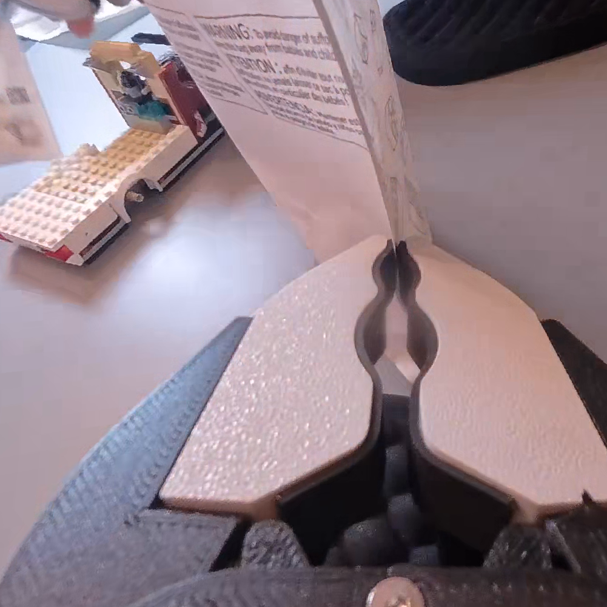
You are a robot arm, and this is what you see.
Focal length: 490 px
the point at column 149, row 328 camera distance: 10.4 in
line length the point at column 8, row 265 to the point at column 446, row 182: 10.3 in
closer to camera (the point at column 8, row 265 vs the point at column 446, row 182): the point at column 446, row 182
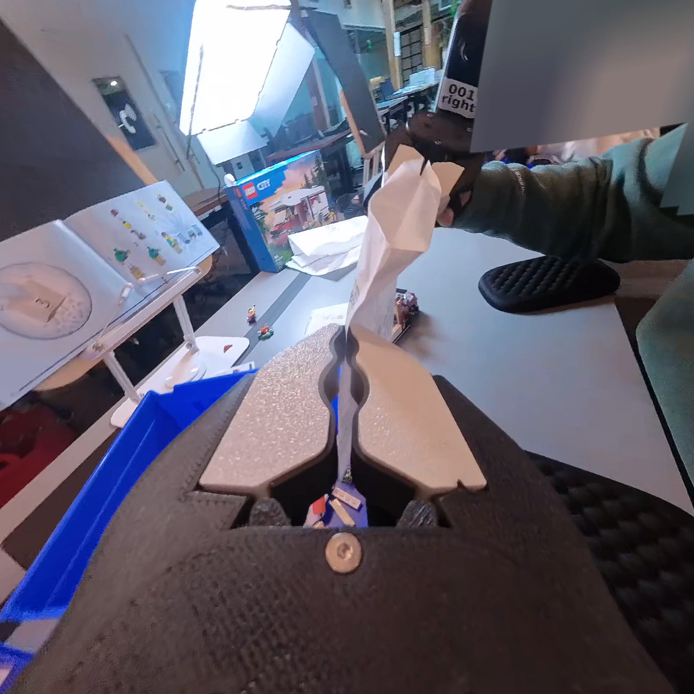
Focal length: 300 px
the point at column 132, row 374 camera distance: 65.6 in
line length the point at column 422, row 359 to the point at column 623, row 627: 15.6 in
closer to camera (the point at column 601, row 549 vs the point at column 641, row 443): the point at column 601, row 549
